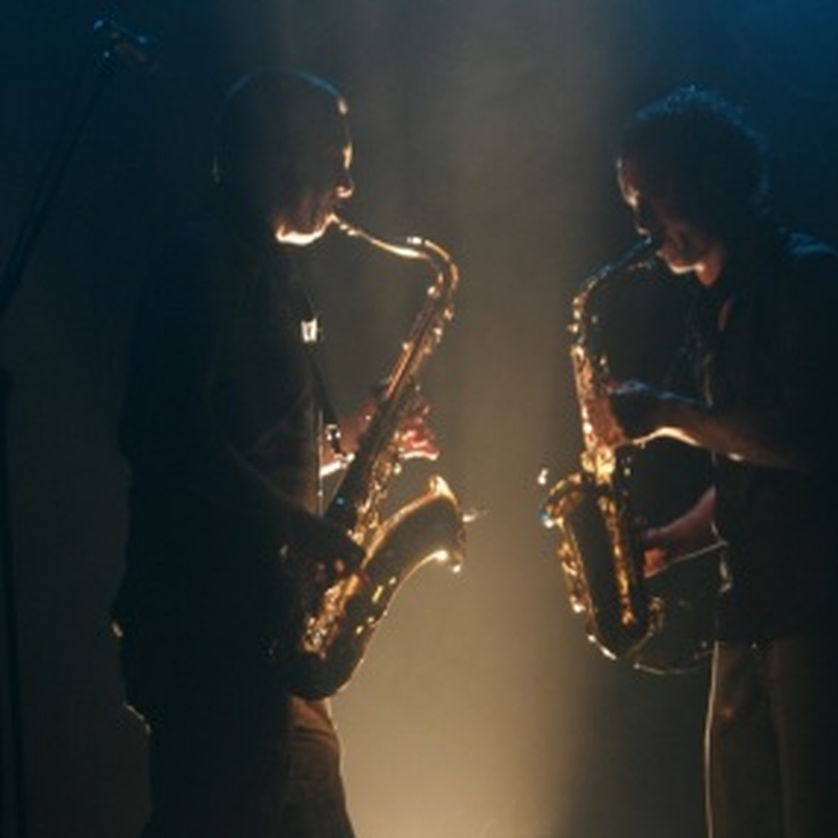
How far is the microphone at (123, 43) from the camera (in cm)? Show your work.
Edges: (92, 34), (153, 55)
Actual size parallel to the image plane: about 13.3 cm
Size in pixels = sqrt((153 - 92)^2 + (55 - 34)^2) = 65 px
Focal length: about 1830 px
Depth = focal length * actual size / size in pixels = 1830 * 13.3 / 65 = 374.4 cm
